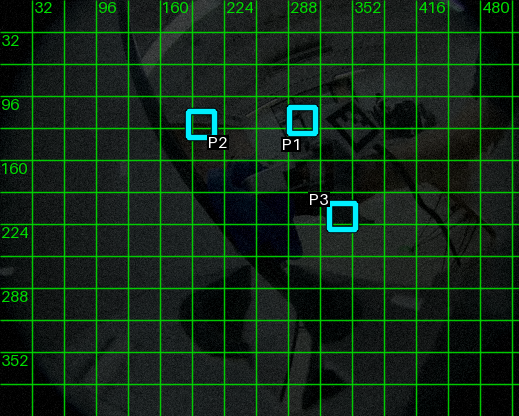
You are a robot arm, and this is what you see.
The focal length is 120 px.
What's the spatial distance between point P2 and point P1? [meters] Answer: Somewhere around 3.27 m.
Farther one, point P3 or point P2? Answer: That's point P2.
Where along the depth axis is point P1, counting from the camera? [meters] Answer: It's roughly 3.67 m from the lens.
